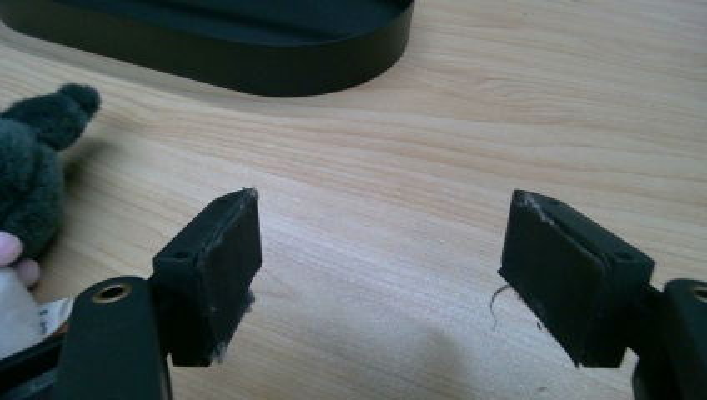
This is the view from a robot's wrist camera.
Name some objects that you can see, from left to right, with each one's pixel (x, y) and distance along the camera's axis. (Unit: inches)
- dark green plush toy: [32, 130], 5.0 in
- black oval tray: [262, 47], 6.8 in

